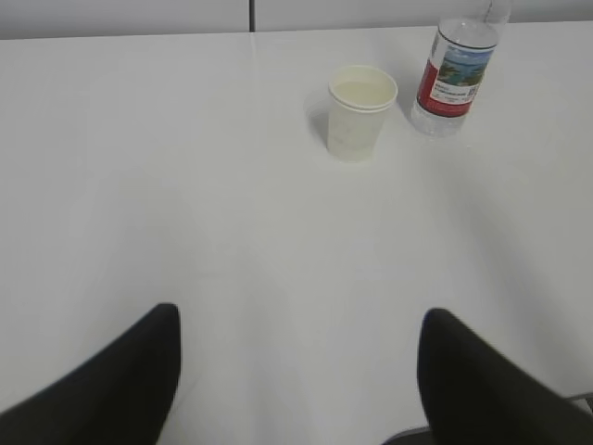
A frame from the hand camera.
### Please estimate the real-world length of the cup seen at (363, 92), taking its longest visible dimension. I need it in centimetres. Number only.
9.8

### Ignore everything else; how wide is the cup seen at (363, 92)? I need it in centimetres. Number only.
5.7

